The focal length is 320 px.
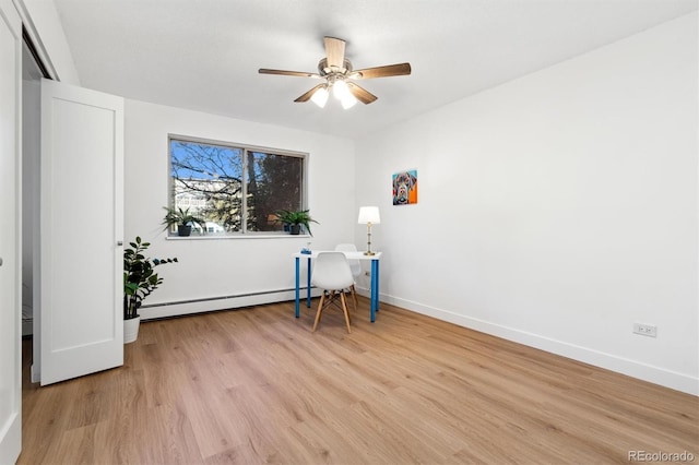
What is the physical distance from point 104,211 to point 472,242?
10.8 ft

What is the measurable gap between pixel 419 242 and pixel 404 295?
0.74 meters

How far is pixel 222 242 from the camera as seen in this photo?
4.09m

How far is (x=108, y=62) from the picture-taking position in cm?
275

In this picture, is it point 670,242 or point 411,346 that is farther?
point 411,346

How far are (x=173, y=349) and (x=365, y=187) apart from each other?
10.7ft

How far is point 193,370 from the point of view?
2395 millimetres

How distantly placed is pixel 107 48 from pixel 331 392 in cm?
310

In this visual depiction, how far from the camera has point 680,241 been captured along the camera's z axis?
2143 millimetres

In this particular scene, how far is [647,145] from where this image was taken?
227 centimetres

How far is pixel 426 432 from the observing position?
5.56ft

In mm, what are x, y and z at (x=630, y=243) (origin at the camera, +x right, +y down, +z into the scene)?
(2051, 84, 2346)

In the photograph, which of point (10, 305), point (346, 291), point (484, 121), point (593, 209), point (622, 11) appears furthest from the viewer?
point (346, 291)

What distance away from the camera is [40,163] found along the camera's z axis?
6.85 ft

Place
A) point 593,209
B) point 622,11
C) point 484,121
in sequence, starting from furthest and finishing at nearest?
1. point 484,121
2. point 593,209
3. point 622,11

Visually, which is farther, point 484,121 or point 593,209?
point 484,121

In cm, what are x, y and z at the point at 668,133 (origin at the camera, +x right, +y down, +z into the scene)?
(217, -67, 219)

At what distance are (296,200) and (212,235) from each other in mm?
1297

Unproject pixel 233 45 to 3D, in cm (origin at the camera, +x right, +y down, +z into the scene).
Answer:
(-90, -144, 248)

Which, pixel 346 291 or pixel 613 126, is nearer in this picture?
pixel 613 126

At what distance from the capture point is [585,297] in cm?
257

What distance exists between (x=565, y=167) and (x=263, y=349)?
9.80 feet

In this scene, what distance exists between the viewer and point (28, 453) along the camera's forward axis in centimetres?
150
